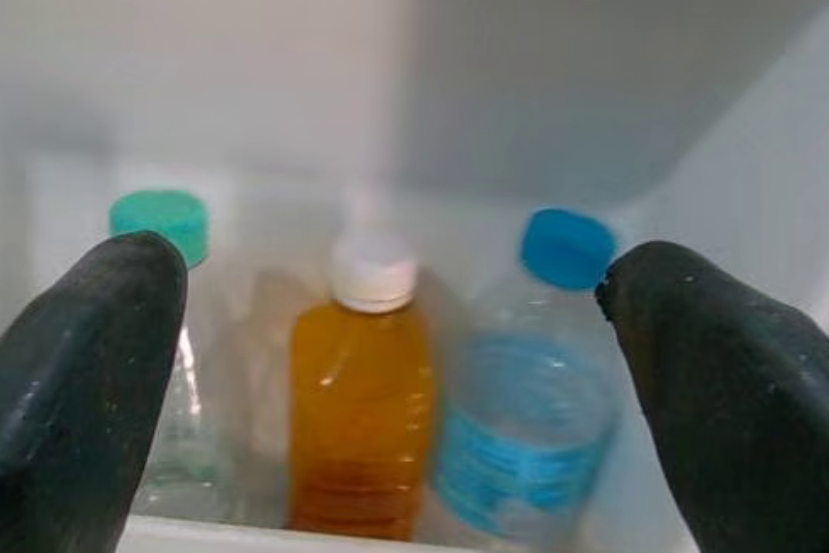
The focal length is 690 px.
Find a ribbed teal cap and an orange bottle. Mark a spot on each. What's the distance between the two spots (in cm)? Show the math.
Ribbed teal cap: at (172, 214), depth: about 22.0 cm
Orange bottle: at (360, 350), depth: about 23.0 cm
Gap in the image plane: about 7.5 cm
Depth gap = 23.0 - 22.0 = 1.0 cm
Straight-line distance = sqrt(gap in the image plane^2 + depth gap^2) = sqrt(7.5^2 + 1.0^2) = 7.6 cm
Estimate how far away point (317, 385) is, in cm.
24.0
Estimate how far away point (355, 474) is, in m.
0.25
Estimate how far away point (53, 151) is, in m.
0.24
